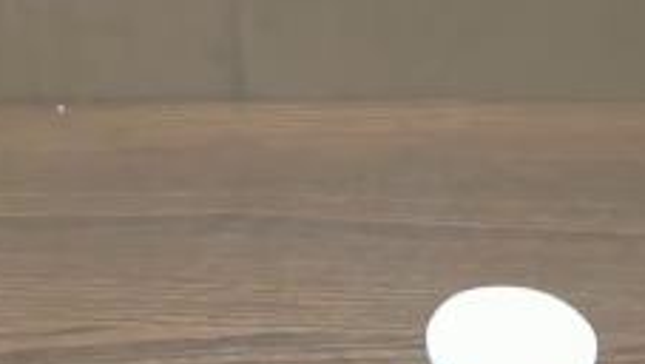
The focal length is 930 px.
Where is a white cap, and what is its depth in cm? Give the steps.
Location: (510, 339)
Opposite edges: (427, 348), (595, 348)
Apparent size = 595 − 427 = 168 px
True size ≈ 3.5 cm
Depth = focal length × true size / apparent size = 930 × 3.5 / 168 = 19.4 cm
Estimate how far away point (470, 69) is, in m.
0.63
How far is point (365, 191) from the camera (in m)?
0.53
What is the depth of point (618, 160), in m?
0.55
